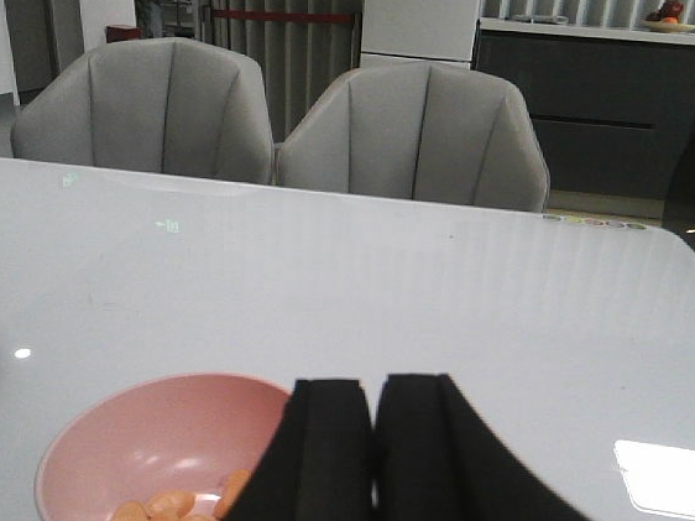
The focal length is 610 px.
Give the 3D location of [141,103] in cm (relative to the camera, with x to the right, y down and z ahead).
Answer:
(-40.4, -30.9, 121.0)

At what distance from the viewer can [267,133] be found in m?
1.111

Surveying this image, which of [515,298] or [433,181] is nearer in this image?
[515,298]

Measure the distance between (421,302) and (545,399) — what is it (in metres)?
0.167

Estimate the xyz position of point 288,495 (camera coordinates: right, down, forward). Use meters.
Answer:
(-0.008, 0.031, 0.081)

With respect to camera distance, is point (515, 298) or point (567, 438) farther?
point (515, 298)

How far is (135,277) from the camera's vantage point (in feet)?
1.983

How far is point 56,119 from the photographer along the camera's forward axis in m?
1.151

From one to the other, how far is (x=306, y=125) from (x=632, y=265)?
62.9 cm

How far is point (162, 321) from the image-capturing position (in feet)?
1.737

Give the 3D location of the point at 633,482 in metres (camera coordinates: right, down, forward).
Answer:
(0.179, 0.139, 0.382)

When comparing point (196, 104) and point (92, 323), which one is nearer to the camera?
point (92, 323)

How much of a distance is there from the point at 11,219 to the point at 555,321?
2.029 feet

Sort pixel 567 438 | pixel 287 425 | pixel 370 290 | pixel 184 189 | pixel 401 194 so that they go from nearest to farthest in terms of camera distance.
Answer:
pixel 287 425 → pixel 567 438 → pixel 370 290 → pixel 184 189 → pixel 401 194

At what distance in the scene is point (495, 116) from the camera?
3.574 ft

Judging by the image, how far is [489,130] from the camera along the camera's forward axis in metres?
1.093

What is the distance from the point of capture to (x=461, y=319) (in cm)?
56.3

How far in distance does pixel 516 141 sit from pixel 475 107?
0.115 m

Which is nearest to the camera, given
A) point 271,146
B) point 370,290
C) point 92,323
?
point 92,323

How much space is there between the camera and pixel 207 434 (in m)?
0.366

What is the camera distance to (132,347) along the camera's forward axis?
1.608 ft

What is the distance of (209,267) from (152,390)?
0.950 ft

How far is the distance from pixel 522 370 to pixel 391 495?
1.416 ft
